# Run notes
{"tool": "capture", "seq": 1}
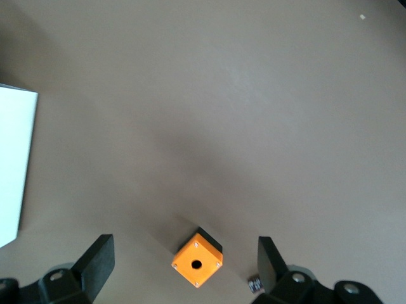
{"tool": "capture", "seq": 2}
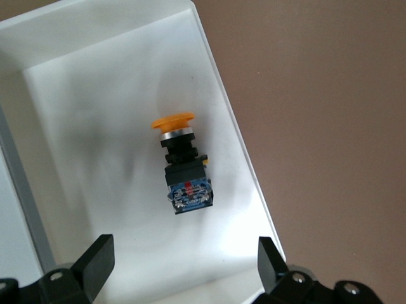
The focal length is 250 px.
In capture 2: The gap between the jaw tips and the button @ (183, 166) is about 6.3 cm.
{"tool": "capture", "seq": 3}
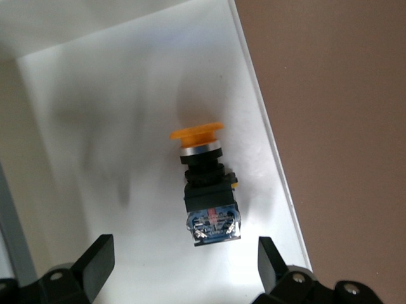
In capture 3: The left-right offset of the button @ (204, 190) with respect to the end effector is 1.1 cm to the right.
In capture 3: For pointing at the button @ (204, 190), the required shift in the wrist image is up.
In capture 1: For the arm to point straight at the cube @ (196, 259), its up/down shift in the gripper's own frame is 19.4 cm down.
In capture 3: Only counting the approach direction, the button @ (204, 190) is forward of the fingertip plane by 0.5 cm.
